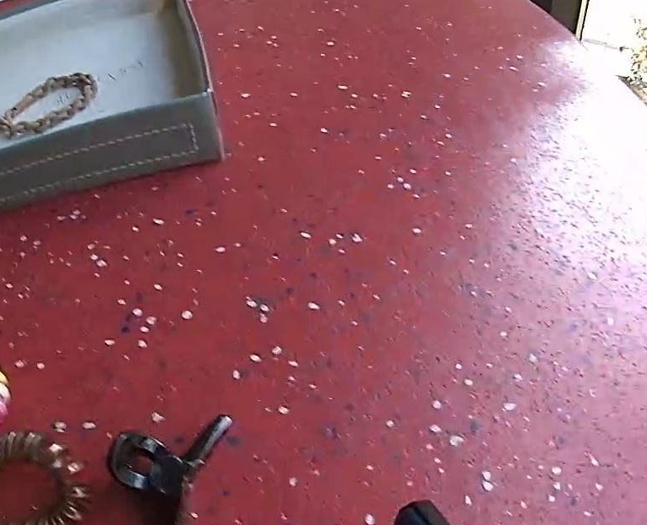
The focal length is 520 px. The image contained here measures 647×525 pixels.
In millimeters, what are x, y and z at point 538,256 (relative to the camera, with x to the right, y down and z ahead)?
(89, -6, 200)

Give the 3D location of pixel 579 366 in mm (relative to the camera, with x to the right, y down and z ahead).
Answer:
(95, 31, 170)

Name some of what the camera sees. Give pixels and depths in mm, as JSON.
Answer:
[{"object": "black hair clip", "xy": [165, 472], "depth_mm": 123}]

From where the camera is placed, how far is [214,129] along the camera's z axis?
214mm

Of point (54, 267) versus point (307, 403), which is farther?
point (54, 267)

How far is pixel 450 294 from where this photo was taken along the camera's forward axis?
186mm

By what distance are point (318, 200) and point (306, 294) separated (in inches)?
1.90

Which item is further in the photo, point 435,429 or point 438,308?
point 438,308

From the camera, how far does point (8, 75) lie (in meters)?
0.296

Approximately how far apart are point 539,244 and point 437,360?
2.96 inches

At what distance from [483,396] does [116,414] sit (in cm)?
12.0

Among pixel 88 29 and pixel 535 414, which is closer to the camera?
pixel 535 414

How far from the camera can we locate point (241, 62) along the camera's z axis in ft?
0.949

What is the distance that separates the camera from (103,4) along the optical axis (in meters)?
0.331

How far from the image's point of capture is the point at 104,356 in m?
0.164

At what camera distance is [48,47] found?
0.318 meters

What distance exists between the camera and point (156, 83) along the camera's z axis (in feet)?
0.885

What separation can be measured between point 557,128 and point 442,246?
12.4 centimetres
